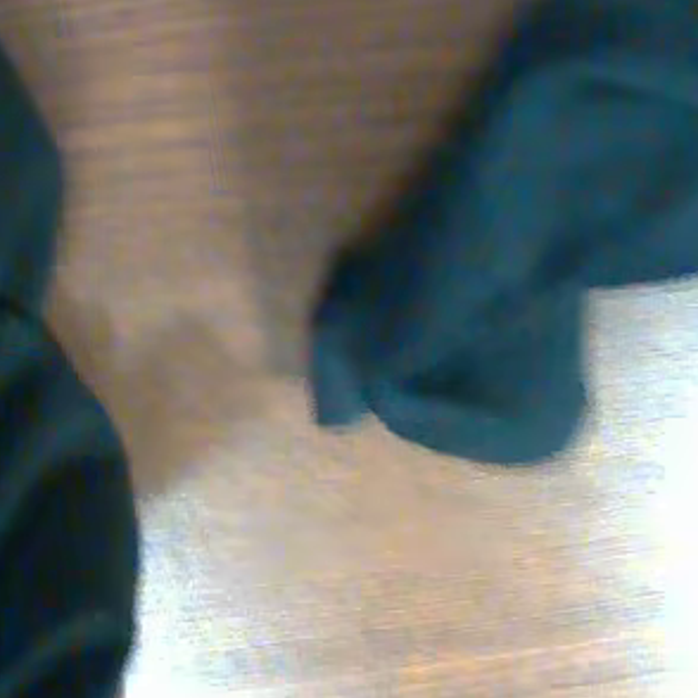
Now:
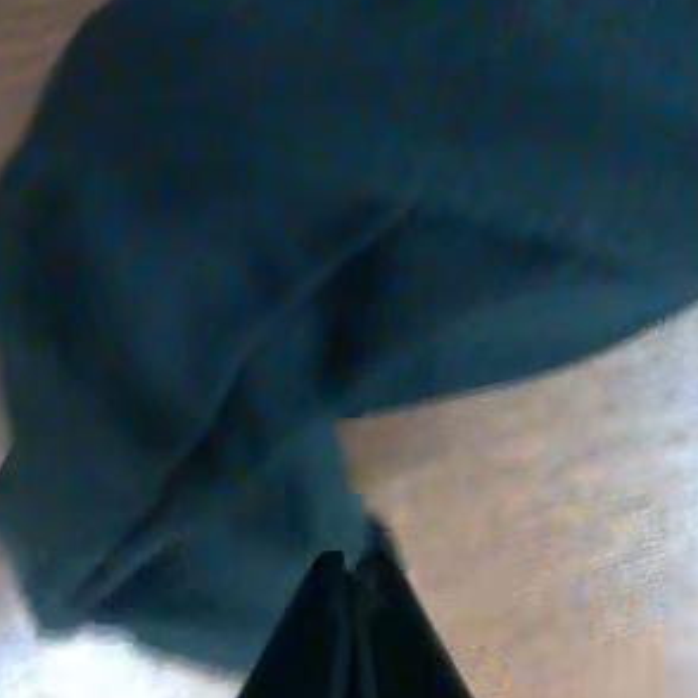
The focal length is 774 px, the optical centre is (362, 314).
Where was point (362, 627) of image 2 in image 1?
on the gripper
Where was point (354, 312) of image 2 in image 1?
[571, 217]
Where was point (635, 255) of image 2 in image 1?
out of view
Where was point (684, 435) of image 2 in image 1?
out of view
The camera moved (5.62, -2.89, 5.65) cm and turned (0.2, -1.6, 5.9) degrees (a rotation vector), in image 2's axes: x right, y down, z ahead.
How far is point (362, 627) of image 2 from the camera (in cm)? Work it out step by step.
Same point in image 1: it moves with the camera, so can't triangulate
Depth by eye ≈ 7.2 cm
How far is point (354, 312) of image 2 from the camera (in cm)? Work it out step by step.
Same point in image 1: (571, 217)
Lens distortion: small
Corrected for the turn = (571, 217) rotated by (-0.2, 1.6, -5.9) degrees = (583, 197)
Shift in x = 583 − 354 = 229 px
Pixels from centre = 583 − 362 = 221 px
Depth = (focal length × move right − pixels from centre × move ahead) / shift = (774 × 5.62 − 221 × 5.65) / 229 = (4349.88 − 1248.65) / 229 = 3101.23 / 229 = 13.5 cm
